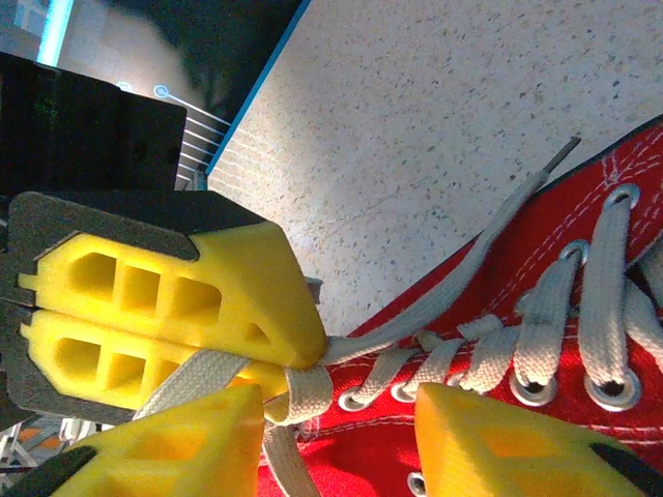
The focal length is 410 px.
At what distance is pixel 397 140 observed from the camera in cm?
23.3

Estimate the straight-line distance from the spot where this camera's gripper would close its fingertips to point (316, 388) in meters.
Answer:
0.007

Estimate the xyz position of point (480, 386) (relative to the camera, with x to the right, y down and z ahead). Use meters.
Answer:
(0.036, 0.032, 0.098)

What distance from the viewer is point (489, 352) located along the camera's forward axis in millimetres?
95

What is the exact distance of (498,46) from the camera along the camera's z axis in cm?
19.1

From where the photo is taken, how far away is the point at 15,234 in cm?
8.7

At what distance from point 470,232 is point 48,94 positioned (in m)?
0.154

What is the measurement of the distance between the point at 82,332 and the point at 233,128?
0.504 meters

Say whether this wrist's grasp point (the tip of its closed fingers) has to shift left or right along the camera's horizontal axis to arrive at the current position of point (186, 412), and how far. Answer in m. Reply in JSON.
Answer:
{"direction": "left", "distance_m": 0.028}

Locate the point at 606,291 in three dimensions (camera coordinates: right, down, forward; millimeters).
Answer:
(58, 8, 86)

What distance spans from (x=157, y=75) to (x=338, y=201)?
0.376 metres

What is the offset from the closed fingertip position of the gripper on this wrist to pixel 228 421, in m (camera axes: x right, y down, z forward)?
(-0.020, -0.005, -0.021)

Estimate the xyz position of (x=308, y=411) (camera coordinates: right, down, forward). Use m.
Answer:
(-0.006, 0.038, 0.098)

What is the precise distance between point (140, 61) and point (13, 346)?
494 millimetres

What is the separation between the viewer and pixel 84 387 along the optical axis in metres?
0.093

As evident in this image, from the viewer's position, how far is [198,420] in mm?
72

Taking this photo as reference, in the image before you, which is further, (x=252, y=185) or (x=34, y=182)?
(x=252, y=185)

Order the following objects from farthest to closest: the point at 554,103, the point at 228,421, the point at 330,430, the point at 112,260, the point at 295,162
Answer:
the point at 295,162 → the point at 554,103 → the point at 330,430 → the point at 112,260 → the point at 228,421

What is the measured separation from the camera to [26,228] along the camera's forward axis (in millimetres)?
86

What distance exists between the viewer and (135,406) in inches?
3.72

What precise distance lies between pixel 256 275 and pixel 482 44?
0.179 meters

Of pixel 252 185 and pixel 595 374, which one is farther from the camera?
pixel 252 185

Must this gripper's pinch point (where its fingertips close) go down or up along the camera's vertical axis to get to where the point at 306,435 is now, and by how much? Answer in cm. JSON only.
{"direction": "down", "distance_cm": 2.1}

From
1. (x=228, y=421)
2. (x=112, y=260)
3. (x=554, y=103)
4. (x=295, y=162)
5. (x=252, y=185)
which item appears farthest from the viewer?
(x=252, y=185)

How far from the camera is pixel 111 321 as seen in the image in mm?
90

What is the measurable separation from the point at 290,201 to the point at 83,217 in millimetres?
240

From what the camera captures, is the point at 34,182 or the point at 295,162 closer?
the point at 34,182
